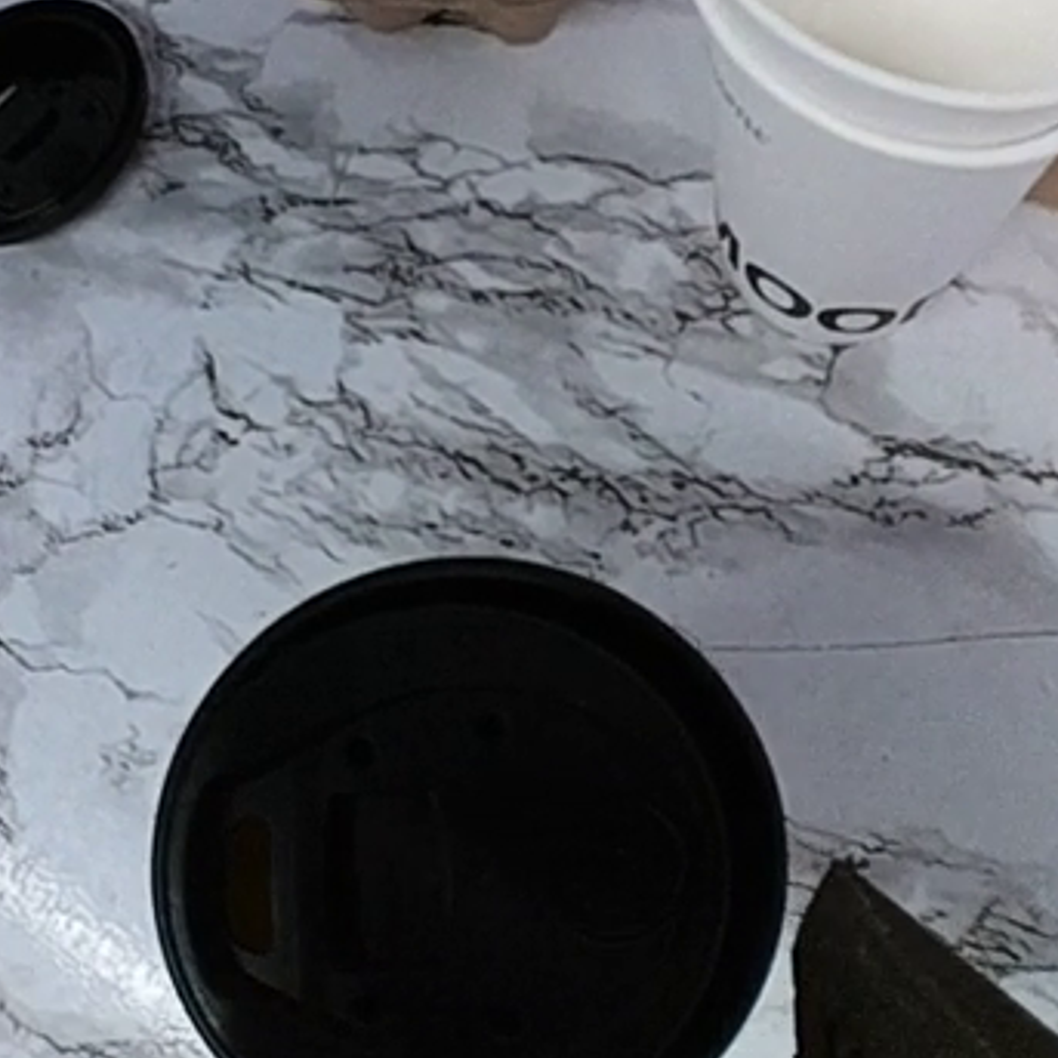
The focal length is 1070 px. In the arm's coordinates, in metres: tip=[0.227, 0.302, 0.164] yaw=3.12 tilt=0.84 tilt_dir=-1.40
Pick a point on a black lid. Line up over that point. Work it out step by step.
Black lid: at (473, 825)
Going straight down, the gripper lands at: (439, 923)
Gap right in the picture ≈ 0.005 m
Gap up in the picture ≈ 0.012 m
Picture right, in the arm's axes = (cos(yaw), sin(yaw)) = (cos(3.12), sin(3.12)) = (-1.000, 0.022)
Picture up, in the arm's axes = (-sin(yaw), cos(yaw)) = (-0.022, -1.000)
Move = gap right × picture right + gap up × picture up = 0.005 × (-1.000, 0.022) + 0.012 × (-0.022, -1.000) = (-0.005, -0.012) m
Goal = tip + move = (0.227, 0.302) + (-0.005, -0.012) = (0.222, 0.290) m
Distance to move = √((-0.005)² + (-0.012)²) = 0.013 m
Lined up before the move (within 0.02 m)? 0.013 < 0.02, so yes
